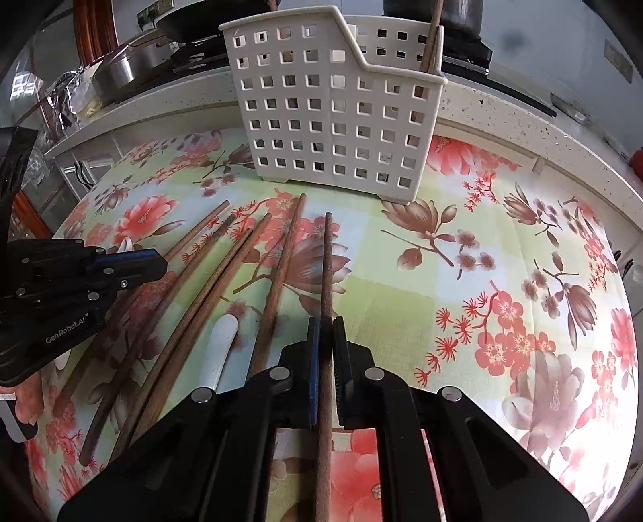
1. Compute the depth of the basket at (334,117) in camera coordinates.
A: 252 mm
B: 144 mm
B
2. Range to the point at (403,226)?
A: 176 mm
B: 767 mm
C: 367 mm
D: 1601 mm
A
3. i need the depth for the point at (403,109)
A: 18 mm
B: 34 mm
C: 124 mm
D: 65 mm
C
4. Camera-to-point at (408,143) range?
A: 144 mm
B: 80 mm
A
5. Estimate the real-world distance between the point at (170,406) and the basket at (334,117).
A: 384 mm
B: 206 mm
B
6. Taking depth into account, what's the distance between the point at (283,331) and the point at (337,248)?
A: 125 mm
B: 66 mm
C: 18 mm
D: 34 mm
B
7. What distance separates the point at (337,248) from the camera?
A: 549 mm
B: 301 mm
C: 91 mm
D: 165 mm
D
8. Can you tell how far the point at (187,333) is from the camera?
A: 65 mm
B: 17 mm
C: 33 mm
D: 128 mm
D
